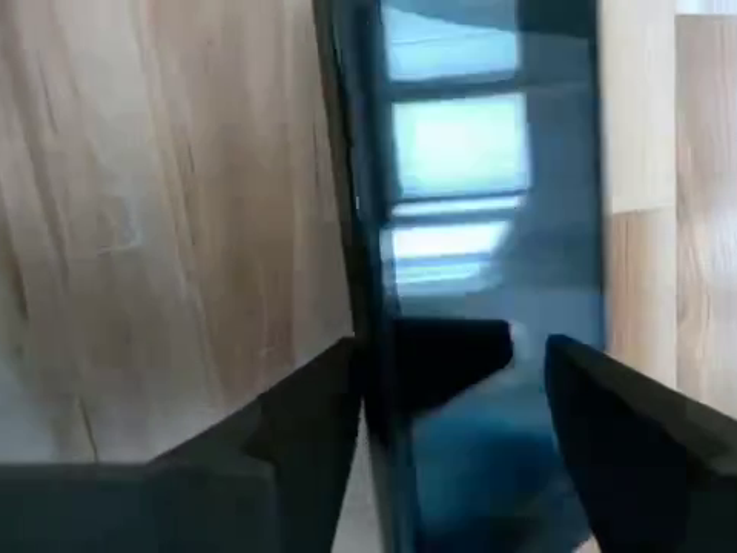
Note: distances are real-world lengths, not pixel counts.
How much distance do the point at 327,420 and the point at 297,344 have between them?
4.2cm

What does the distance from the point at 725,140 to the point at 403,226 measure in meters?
0.107

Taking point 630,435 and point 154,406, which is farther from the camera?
point 154,406

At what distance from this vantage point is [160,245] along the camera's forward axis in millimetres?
108

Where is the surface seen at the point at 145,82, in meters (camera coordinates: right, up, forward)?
(-0.044, 0.039, 0.103)

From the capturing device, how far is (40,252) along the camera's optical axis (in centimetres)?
10.3

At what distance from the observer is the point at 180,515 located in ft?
0.134

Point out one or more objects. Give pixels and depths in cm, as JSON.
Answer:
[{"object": "dark glossy flat slab", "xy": [479, 183], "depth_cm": 10.9}]

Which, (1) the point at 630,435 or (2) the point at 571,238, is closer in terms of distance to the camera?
(1) the point at 630,435

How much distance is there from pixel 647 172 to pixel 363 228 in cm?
8.5

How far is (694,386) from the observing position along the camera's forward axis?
0.486 ft

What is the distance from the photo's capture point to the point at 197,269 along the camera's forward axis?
0.110m

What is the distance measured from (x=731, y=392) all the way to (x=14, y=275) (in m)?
0.199

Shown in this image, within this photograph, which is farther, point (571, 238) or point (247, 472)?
point (571, 238)

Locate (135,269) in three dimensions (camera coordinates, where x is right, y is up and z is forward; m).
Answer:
(-0.048, 0.001, 0.107)

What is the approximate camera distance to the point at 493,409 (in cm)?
11.3

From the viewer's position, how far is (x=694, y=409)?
6.6 cm

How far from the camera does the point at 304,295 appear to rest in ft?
0.380
